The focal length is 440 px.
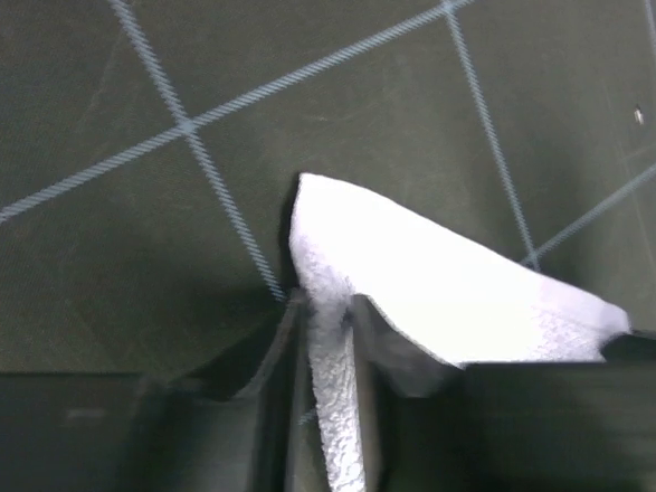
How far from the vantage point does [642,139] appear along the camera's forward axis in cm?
20.4

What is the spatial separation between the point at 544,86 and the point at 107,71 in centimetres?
16.3

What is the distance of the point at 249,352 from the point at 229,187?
0.066m

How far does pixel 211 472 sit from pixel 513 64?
0.181 meters

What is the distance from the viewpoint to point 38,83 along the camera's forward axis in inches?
4.69

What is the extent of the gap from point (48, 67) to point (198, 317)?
8.2 cm

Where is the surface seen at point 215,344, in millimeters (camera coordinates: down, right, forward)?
(33, -37, 145)

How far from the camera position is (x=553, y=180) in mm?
188

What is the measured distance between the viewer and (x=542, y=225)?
0.620 ft

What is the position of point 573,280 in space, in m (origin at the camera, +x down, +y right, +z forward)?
(0.016, 0.114, 0.200)

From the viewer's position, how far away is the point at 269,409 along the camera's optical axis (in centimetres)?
6.6

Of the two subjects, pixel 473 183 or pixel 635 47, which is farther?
pixel 635 47

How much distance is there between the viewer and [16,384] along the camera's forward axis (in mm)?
34

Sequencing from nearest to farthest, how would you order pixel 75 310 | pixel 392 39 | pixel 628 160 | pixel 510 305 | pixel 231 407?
pixel 231 407, pixel 75 310, pixel 392 39, pixel 510 305, pixel 628 160

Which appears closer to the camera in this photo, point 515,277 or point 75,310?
point 75,310

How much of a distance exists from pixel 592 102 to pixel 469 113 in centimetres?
6.7

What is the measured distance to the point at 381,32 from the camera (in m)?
0.152

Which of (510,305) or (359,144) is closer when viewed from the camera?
(359,144)

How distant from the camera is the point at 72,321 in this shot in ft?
0.425

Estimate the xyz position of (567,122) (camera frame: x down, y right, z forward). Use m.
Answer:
(-0.053, 0.103, 0.186)

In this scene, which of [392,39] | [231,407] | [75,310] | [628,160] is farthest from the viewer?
[628,160]

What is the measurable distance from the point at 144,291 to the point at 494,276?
130 millimetres

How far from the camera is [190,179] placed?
0.446 feet
